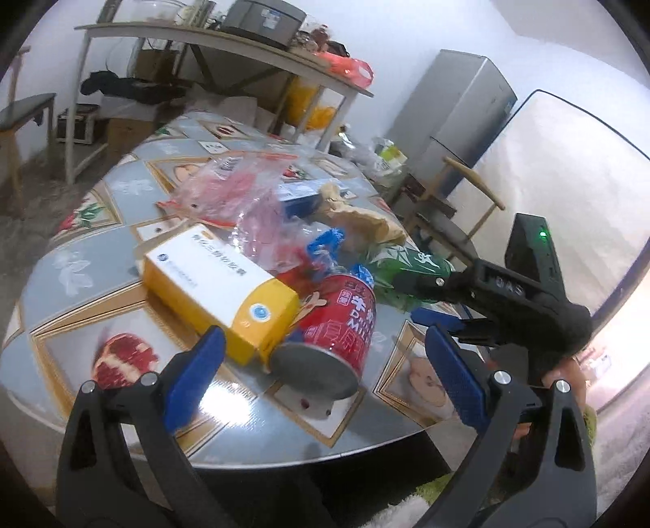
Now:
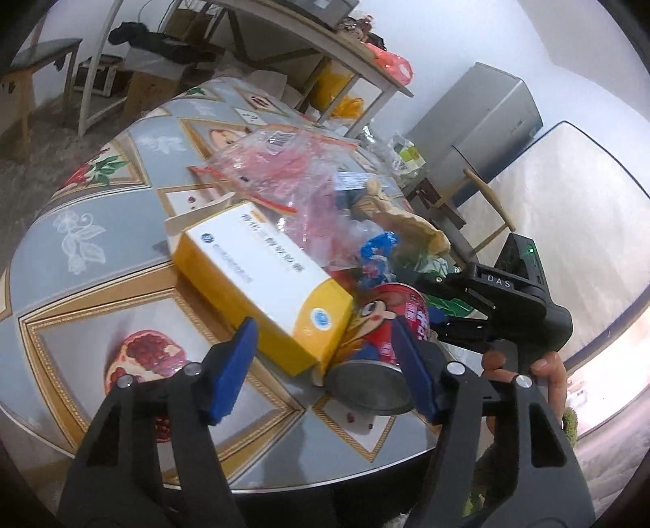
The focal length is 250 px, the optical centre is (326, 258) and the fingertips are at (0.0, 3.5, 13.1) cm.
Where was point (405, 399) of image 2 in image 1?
[345, 383]
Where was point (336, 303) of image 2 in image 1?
[276, 298]
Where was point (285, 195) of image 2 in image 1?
[229, 213]
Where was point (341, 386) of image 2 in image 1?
[287, 372]
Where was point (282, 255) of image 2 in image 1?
[227, 263]
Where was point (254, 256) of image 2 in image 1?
[202, 267]
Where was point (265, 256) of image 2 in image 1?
[212, 266]
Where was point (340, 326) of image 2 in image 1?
[282, 318]
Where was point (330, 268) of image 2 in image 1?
[278, 270]
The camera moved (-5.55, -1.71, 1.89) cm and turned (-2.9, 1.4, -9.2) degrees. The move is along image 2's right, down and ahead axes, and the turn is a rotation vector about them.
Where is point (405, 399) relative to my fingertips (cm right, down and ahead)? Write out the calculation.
Match in image 1: (345, 383)
Lens distortion: too large to triangulate
Depth by eye ≈ 13.9 cm
Right of the camera ≈ 5.1 cm
Down from the camera ≈ 9.2 cm
From the fingertips = (right, down, depth) − fingertips = (5.1, 9.2, 13.9) − (0.0, 3.5, 13.1) = (5.1, 5.7, 0.8) cm
Is that point where the fingertips would close? no
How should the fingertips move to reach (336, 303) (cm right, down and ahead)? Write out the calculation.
Match in image 1: (276, 298)
Lens distortion: small
Corrected for the turn = (276, 298) rotated by (2.9, -1.4, 9.2) degrees = (265, 276)
Parallax in x = 265 − 336 = -71 px
Pixels from centre = 265 − 326 = -61 px
Depth = (focal length × move right − pixels from centre × move ahead) ÷ parallax = (250 × (-5.55) − (-61) × 1.89) ÷ (-71) = (-1387.5 − (-115.29)) ÷ (-71) = -1272.21 ÷ (-71) = 17.9 cm
Right of the camera = (x − centre x) × depth ÷ focal length = (336 − 326) × 17.9 ÷ 250 = 0.7 cm
Down from the camera = (y − centre y) × depth ÷ focal length = (303 − 258) × 17.9 ÷ 250 = 3.2 cm
From the fingertips = (right, down, depth) − fingertips = (0.7, 3.2, 17.9) − (0.0, 3.5, 13.1) = (0.7, -0.3, 4.8) cm
Is that point where the fingertips would close? no
